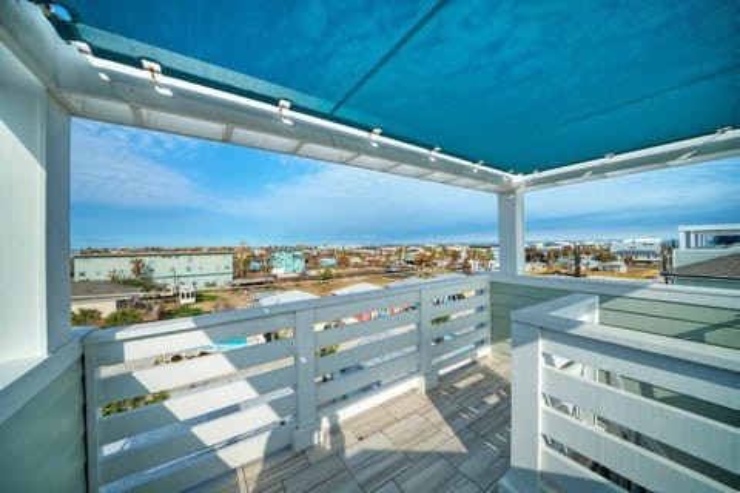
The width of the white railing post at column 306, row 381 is 14.6 centimetres.
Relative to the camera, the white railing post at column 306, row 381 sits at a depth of 236.8 centimetres.
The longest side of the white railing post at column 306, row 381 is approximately 109.1 centimetres.
